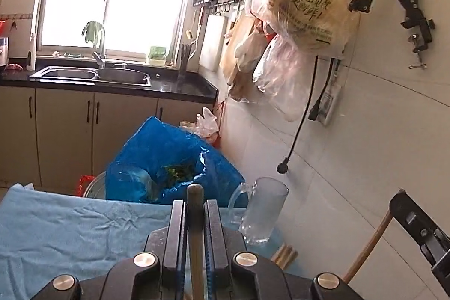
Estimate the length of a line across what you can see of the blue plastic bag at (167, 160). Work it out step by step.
Actual span ≈ 41.5 cm
Endpoints: (114, 157), (234, 166)
Apparent span = √((234 - 114)² + (166 - 157)²) = 120 px
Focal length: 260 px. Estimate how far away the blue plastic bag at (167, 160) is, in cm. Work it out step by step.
Distance from the camera = focal length · actual span / apparent span = 260 · 41.5 / 120 = 89.9 cm
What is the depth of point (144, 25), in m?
1.891
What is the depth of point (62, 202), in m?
0.576
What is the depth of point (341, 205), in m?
0.572
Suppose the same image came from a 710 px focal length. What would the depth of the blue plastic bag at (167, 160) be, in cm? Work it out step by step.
Distance from the camera = focal length · actual span / apparent span = 710 · 41.5 / 120 = 245.5 cm
